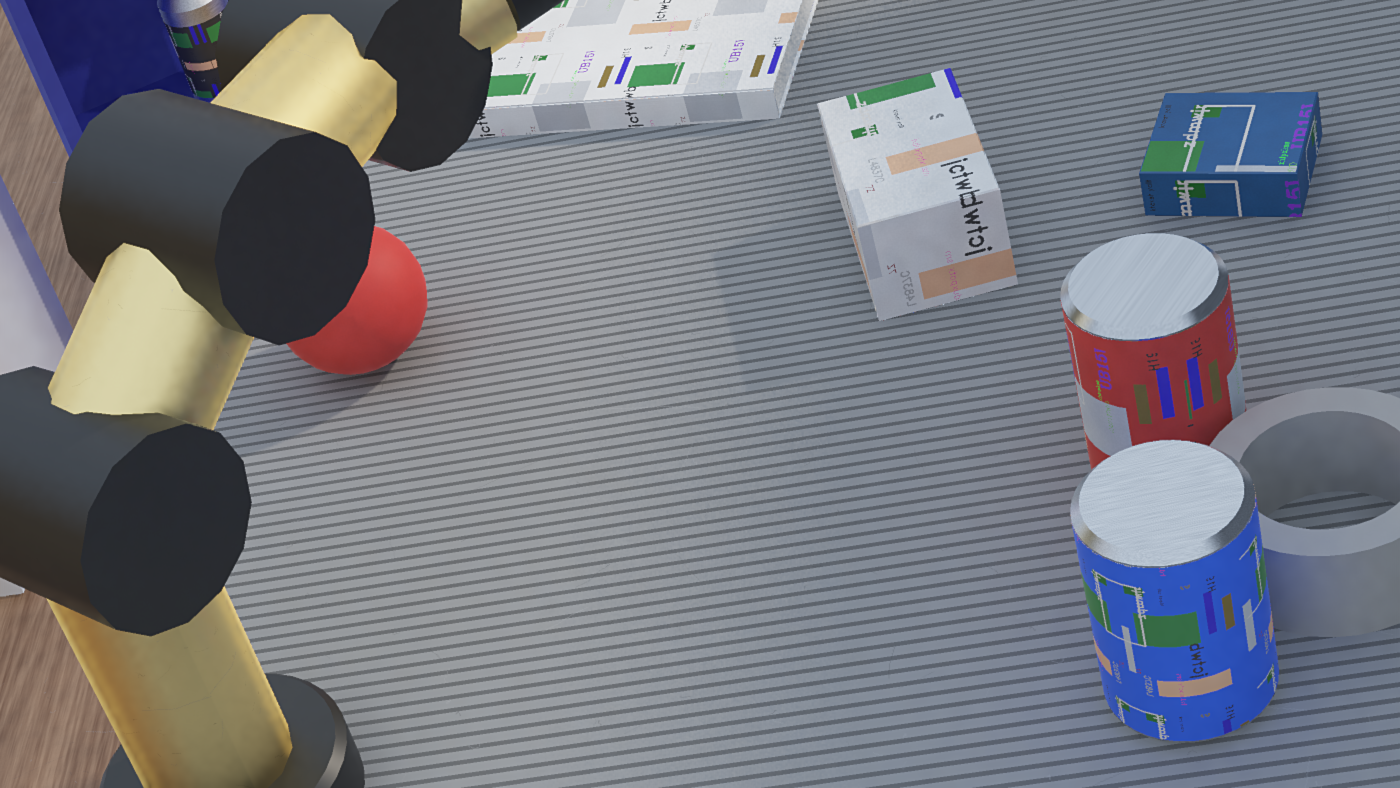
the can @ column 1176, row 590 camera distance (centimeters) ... 109
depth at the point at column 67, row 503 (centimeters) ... 107
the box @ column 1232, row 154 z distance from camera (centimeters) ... 141
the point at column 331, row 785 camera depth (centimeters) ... 120
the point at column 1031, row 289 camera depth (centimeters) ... 141
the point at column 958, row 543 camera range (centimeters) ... 127
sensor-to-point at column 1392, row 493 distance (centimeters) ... 123
